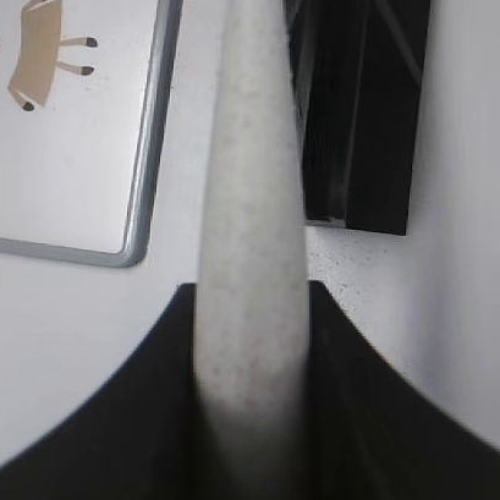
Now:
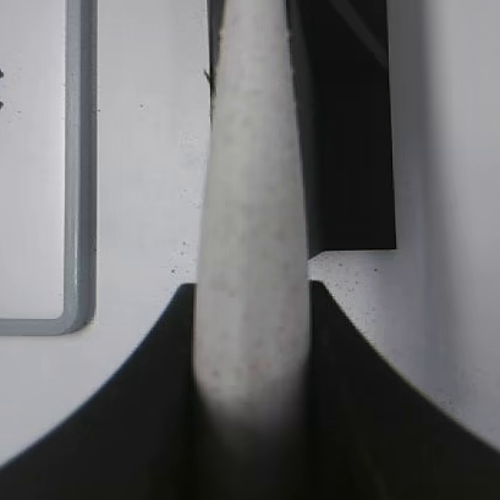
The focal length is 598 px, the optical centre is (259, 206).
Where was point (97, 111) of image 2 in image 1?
[171, 87]
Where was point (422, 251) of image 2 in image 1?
[426, 240]
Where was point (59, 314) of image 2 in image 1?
[117, 250]
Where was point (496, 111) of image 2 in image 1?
out of view
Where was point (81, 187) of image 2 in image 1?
[149, 147]
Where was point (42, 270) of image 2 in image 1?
[107, 212]
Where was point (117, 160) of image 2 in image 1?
[182, 130]
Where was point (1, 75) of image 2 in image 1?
[96, 45]
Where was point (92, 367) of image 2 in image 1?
[137, 298]
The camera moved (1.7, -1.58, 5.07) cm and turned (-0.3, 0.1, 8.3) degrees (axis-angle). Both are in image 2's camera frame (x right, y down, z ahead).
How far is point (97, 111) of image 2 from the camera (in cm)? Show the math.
In image 1: (171, 87)
Lens distortion: small
With the camera's turn undone = (171, 87) rotated by (0.3, -0.1, -8.3) degrees = (153, 98)
Shift in x = 153 − 97 = 56 px
Pixels from centre = 153 − 259 = -106 px
Depth = (focal length × move right − pixels from centre × move ahead) ÷ shift = (598 × 1.7 − (-106) × 5.07) ÷ 56 = (1016.6 − (-537.42)) ÷ 56 = 1554.02 ÷ 56 = 27.8 cm
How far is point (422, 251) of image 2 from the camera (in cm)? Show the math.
In image 1: (426, 240)
Lens distortion: small
With the camera's turn undone = (426, 240) rotated by (0.3, -0.1, -8.3) degrees = (428, 212)
Shift in y = 212 − 251 = -39 px
Pixels from centre = 212 − 206 = 6 px
Depth = (focal length × move down − pixels from centre × move ahead) ÷ shift = (598 × (-1.58) − 6 × 5.07) ÷ (-39) = (-944.84 − 30.42) ÷ (-39) = -975.26 ÷ (-39) = 25.0 cm
